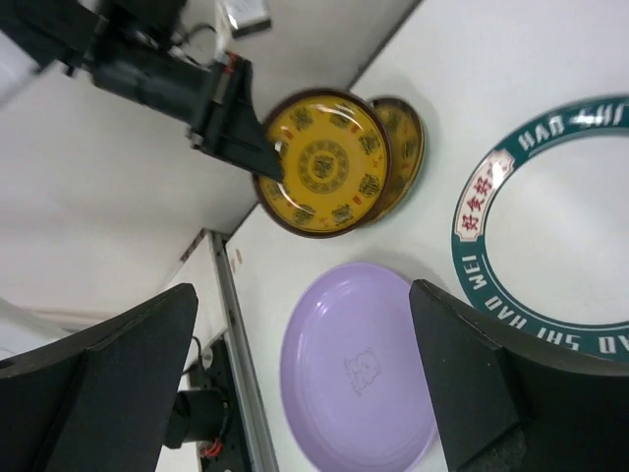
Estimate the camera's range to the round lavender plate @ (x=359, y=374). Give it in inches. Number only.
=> 15
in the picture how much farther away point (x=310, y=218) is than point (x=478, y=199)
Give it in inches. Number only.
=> 4
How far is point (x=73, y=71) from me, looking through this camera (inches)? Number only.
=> 13
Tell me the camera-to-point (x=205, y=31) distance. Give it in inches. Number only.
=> 18
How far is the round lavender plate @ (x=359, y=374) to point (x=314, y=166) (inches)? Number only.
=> 8
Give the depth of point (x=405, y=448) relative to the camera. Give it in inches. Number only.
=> 12
